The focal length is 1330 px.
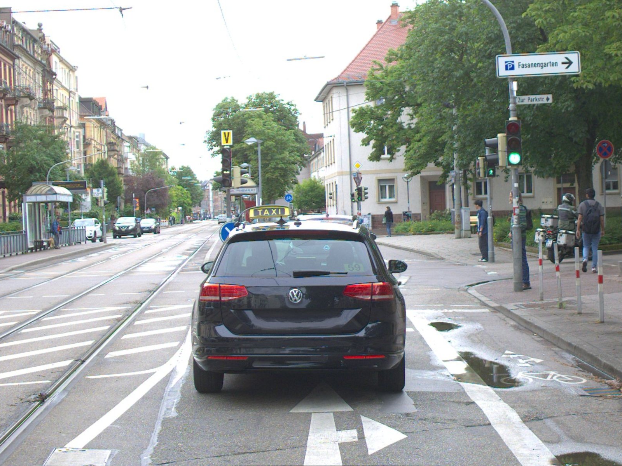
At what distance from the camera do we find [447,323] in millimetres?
18880

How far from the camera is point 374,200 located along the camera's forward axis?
7890 centimetres

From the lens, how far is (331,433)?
943 cm

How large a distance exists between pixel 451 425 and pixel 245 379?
1.59m

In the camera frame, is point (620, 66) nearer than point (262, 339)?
No

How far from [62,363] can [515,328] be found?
22.2 ft

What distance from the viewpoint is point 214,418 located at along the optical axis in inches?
401

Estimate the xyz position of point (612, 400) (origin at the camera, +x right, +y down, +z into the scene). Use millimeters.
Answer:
(2553, 1409, 11263)

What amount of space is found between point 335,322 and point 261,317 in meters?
0.58

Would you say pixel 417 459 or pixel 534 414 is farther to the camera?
pixel 534 414

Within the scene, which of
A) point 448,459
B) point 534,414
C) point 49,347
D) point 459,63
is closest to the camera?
point 448,459

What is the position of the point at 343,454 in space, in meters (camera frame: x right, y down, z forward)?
(0.21, 1.45, 8.76)

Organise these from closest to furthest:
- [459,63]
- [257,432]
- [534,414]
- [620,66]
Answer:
[257,432] < [534,414] < [620,66] < [459,63]

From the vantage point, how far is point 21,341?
16491 millimetres

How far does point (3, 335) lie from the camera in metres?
17.5

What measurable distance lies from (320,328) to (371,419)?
796mm

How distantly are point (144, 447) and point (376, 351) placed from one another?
202cm

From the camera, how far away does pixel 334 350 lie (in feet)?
32.8

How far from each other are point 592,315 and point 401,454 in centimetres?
971

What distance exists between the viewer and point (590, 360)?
13.8 metres

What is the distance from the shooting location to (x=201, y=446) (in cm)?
908

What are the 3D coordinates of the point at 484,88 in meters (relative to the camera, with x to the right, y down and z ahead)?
(5.73, -4.76, 43.93)

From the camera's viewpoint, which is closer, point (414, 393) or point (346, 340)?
point (346, 340)
